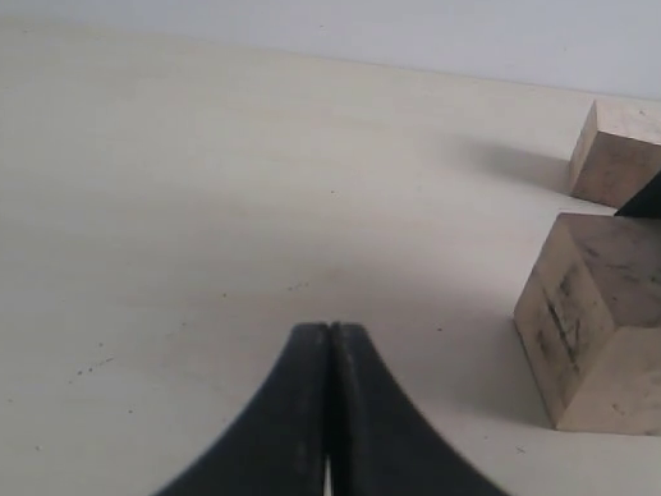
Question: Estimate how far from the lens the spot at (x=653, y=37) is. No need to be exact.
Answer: 0.63 m

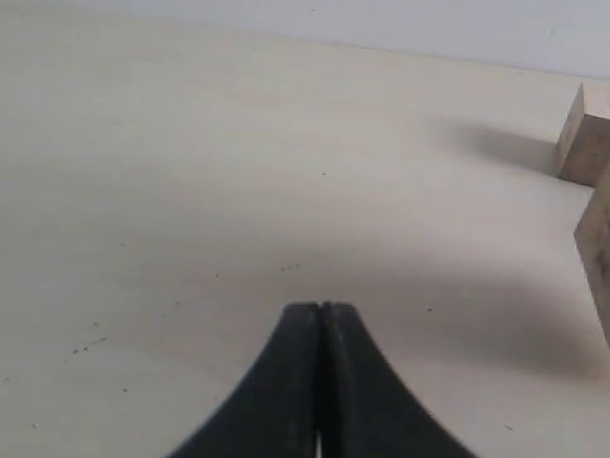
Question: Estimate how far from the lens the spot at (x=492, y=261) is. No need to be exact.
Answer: 0.40 m

